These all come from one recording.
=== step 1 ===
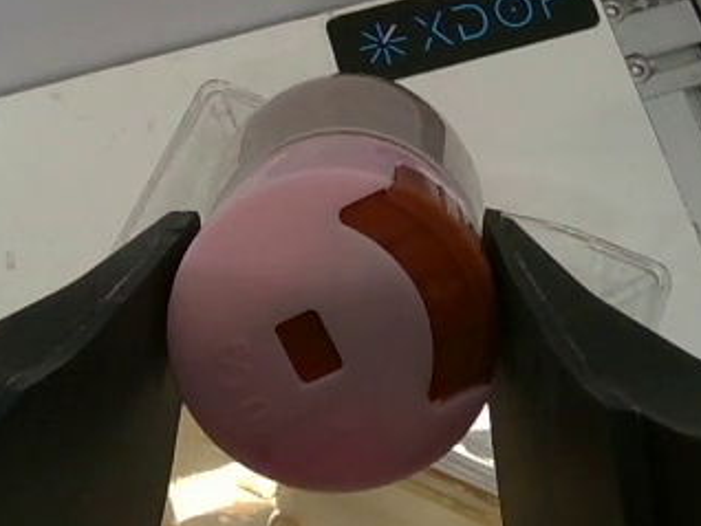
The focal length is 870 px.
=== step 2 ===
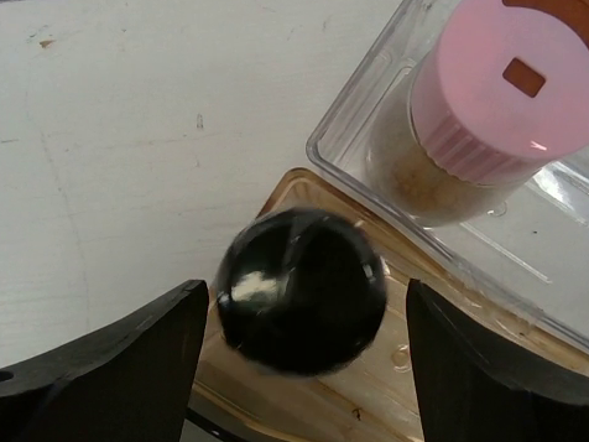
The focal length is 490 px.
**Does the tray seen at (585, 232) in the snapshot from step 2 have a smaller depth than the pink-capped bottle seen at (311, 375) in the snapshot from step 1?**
no

